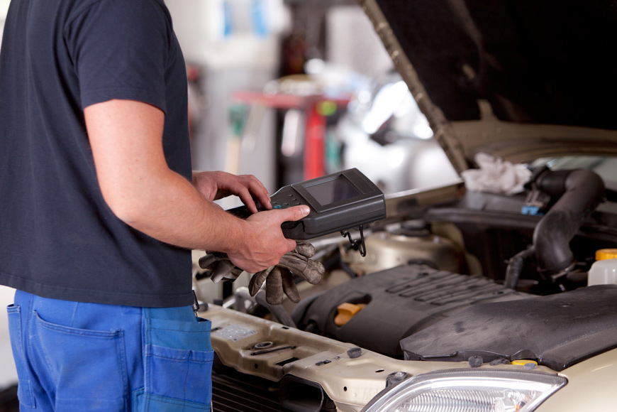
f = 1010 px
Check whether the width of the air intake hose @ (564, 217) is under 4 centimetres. no
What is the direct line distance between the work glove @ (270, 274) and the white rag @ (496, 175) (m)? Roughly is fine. Close to 0.89 metres.
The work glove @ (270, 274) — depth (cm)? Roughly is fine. About 171 centimetres from the camera.
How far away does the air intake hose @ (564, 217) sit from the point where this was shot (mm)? Its depth is about 2059 millimetres.
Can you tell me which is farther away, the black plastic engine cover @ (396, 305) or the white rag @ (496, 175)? The white rag sits farther back.
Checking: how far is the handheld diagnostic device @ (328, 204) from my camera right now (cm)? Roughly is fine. Around 161 centimetres.
